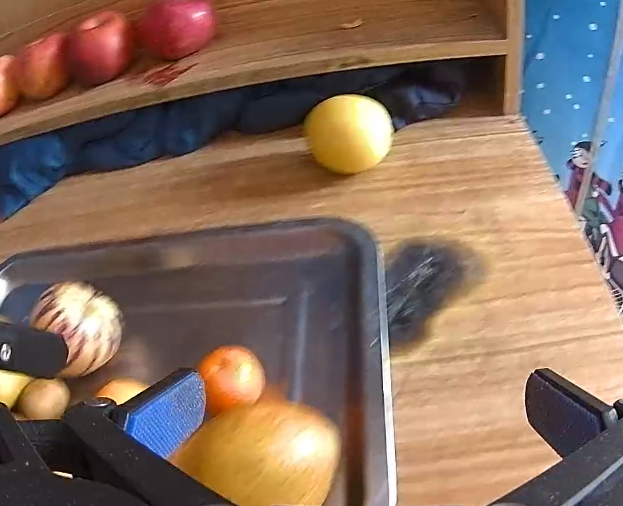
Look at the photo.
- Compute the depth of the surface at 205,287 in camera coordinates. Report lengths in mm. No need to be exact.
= 300
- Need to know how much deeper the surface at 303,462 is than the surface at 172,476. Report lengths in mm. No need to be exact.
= 103
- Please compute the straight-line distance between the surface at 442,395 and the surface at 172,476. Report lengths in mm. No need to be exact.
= 177
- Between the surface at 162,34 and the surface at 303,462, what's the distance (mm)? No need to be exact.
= 352
